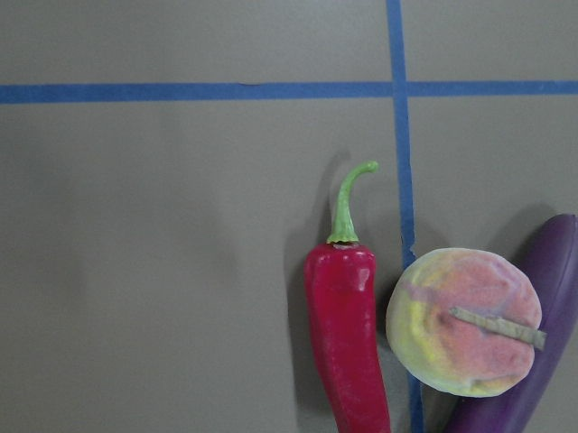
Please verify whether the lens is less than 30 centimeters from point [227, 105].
yes
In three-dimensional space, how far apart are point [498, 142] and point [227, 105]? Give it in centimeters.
18 centimeters
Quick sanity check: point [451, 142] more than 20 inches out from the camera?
no
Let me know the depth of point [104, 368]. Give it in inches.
9 inches
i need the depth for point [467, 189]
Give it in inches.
11 inches
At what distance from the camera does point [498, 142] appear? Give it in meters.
0.28 meters
